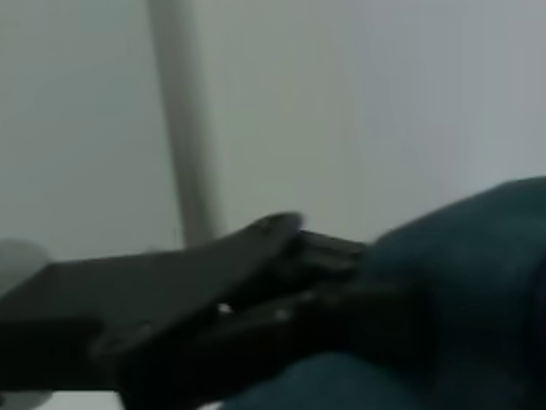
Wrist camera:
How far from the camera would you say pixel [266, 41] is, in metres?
~1.10 m
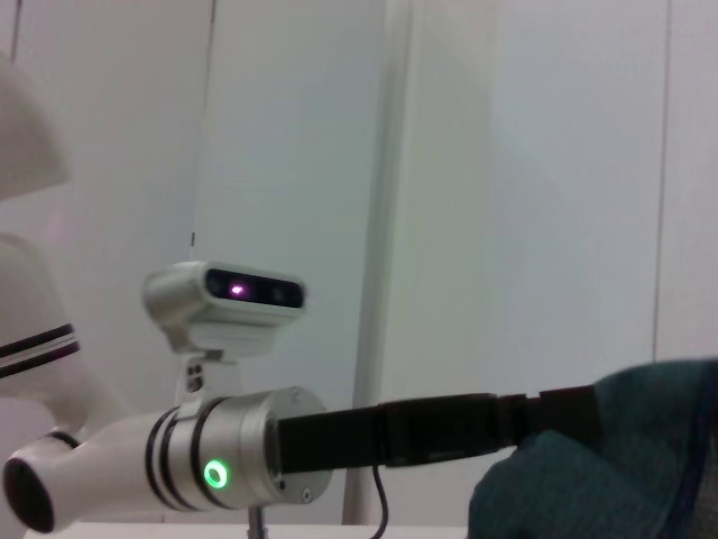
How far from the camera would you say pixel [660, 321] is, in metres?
~0.66 m
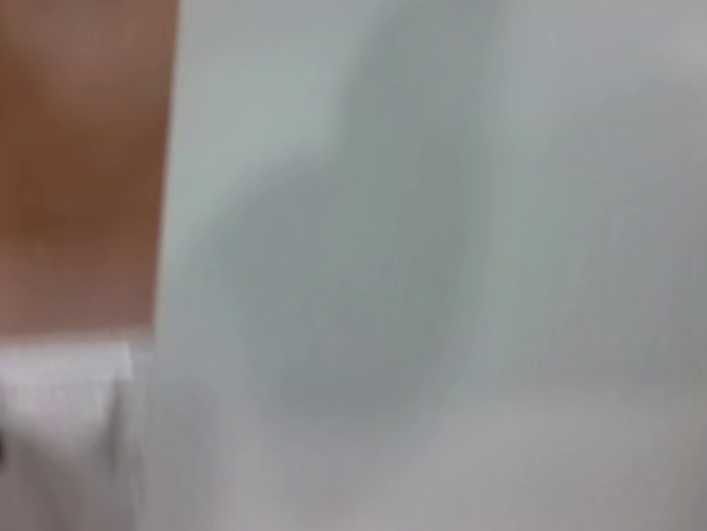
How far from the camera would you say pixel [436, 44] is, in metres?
~0.28 m
